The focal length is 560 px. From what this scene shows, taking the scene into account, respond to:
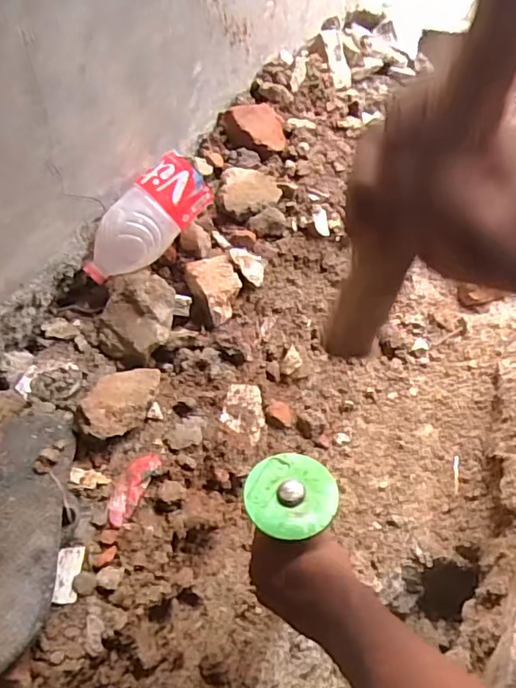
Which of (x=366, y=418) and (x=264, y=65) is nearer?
(x=366, y=418)

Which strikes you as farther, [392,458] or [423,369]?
[423,369]

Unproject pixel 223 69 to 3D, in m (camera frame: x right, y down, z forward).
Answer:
(-0.058, -0.455, 0.927)

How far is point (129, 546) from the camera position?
572 mm

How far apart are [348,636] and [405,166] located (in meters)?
0.31

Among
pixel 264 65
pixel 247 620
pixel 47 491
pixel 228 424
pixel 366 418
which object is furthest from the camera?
pixel 264 65

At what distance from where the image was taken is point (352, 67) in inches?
46.98

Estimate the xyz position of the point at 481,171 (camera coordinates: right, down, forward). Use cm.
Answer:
(10.3, -8.0, 26.0)

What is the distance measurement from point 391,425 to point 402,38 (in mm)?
2287

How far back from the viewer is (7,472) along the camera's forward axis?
57.4 centimetres

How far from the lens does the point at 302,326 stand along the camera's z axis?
86.9 cm

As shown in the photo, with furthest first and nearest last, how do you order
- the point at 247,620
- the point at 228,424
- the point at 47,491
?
the point at 228,424 > the point at 247,620 > the point at 47,491

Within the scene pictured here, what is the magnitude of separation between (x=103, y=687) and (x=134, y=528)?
0.14 metres

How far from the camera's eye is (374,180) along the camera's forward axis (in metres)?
0.26

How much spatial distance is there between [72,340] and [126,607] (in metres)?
0.35

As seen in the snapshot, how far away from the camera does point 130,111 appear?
75.2 cm

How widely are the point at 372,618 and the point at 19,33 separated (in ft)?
1.98

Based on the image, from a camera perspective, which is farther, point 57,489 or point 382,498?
point 382,498

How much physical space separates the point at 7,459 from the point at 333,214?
0.61 m

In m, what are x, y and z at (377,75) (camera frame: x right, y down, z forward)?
(0.267, -0.597, 1.251)

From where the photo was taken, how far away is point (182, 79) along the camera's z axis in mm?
847

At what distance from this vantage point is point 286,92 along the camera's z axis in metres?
1.02

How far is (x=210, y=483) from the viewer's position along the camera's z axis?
670 mm
